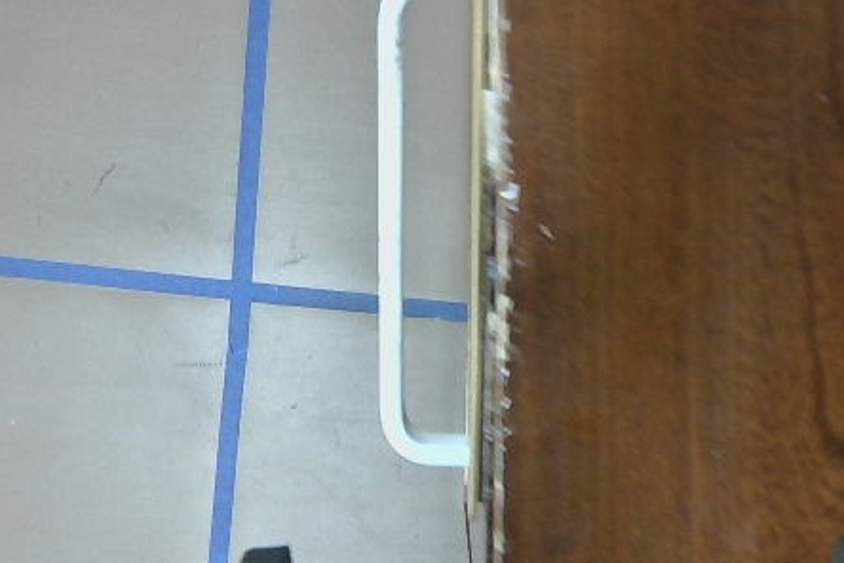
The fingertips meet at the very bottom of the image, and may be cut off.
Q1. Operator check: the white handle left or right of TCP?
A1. Left, no doubt.

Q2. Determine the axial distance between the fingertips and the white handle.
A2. Approximately 7.3 inches.

